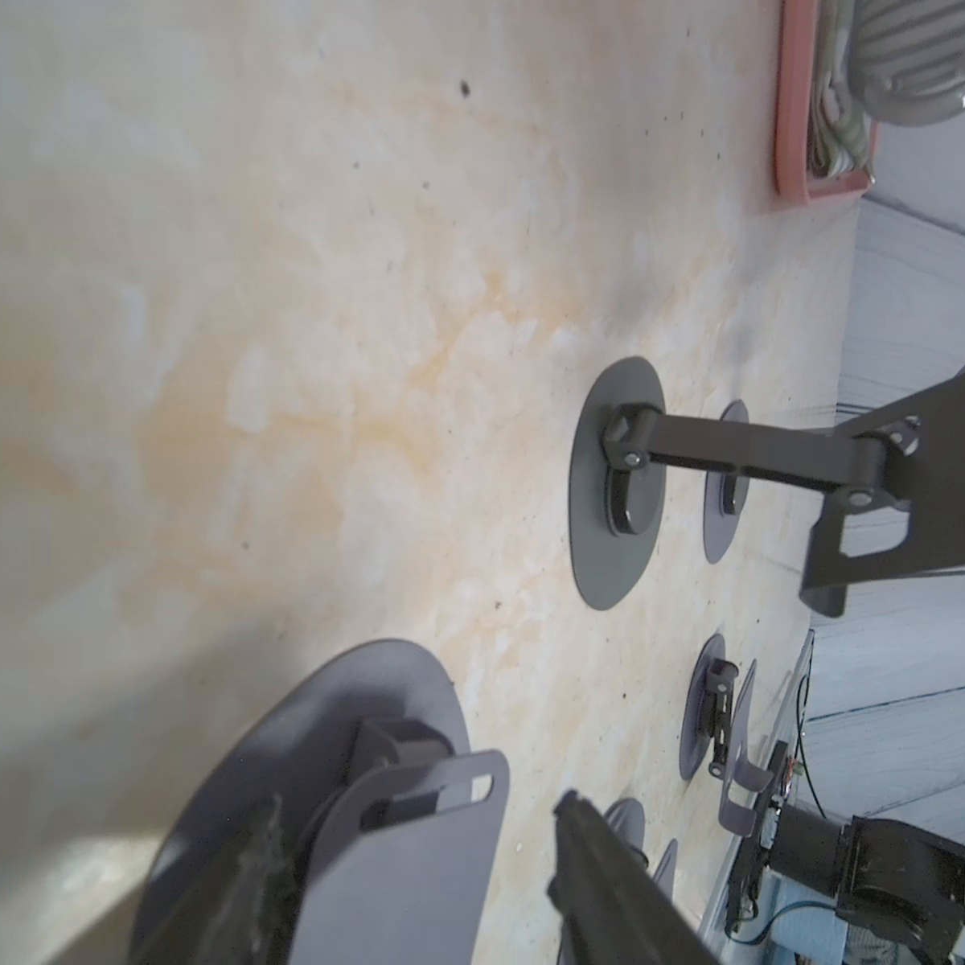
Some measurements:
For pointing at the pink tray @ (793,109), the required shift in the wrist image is up.
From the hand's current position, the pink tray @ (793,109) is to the right.
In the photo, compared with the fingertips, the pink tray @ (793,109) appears higher.
